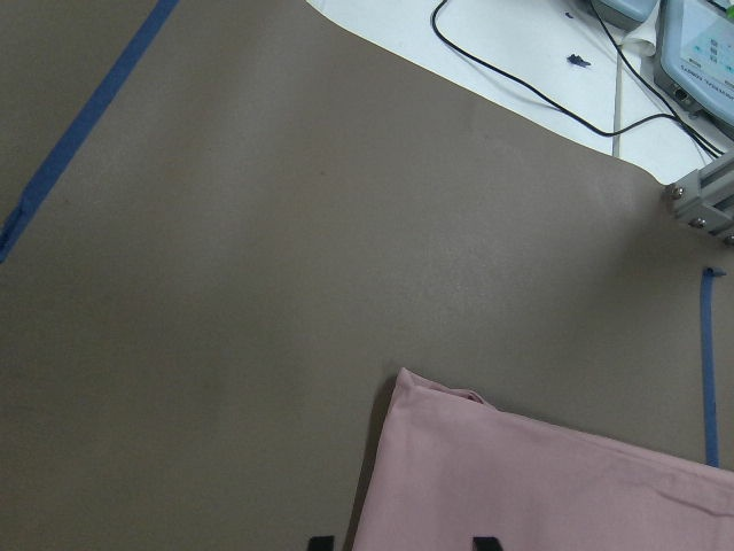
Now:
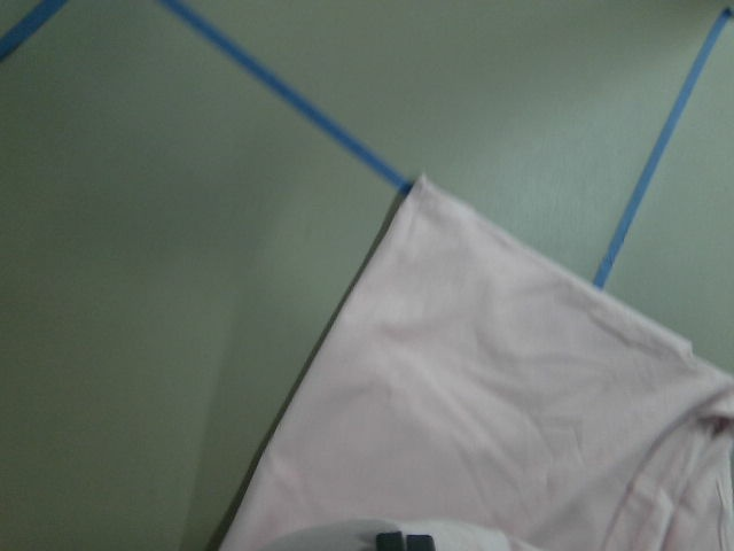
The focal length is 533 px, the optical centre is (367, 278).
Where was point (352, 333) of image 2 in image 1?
out of view
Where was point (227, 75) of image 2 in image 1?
out of view
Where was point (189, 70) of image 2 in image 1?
out of view
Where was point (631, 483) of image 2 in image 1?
out of view
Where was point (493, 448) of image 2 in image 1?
out of view
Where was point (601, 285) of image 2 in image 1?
out of view
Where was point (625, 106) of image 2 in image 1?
[652, 488]
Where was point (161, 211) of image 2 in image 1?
out of view
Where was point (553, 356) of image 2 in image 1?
out of view
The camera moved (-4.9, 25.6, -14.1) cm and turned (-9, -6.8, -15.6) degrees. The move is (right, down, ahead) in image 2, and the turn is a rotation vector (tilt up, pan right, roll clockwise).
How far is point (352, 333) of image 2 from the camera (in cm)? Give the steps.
In image 1: out of view, so can't triangulate
Depth by eye ~ 33.9 cm
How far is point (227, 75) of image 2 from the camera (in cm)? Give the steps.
In image 1: out of view, so can't triangulate
Depth by eye ~ 34.3 cm
